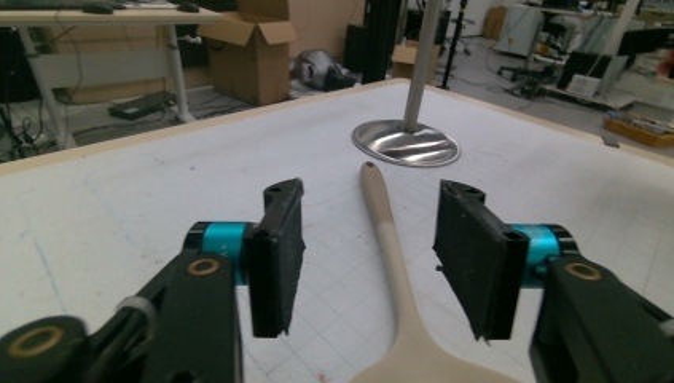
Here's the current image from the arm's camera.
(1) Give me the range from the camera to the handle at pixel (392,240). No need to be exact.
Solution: Around 11 inches.
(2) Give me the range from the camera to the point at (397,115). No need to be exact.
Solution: Around 22 inches.
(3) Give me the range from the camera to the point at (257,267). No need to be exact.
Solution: Around 3 inches.
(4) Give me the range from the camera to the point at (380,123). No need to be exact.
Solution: Around 20 inches.
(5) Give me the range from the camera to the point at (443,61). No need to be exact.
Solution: Around 130 inches.
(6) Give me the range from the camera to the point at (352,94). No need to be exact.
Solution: Around 25 inches.
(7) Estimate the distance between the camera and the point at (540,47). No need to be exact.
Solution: 148 inches.
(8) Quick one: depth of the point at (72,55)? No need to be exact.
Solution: It's about 62 inches away.
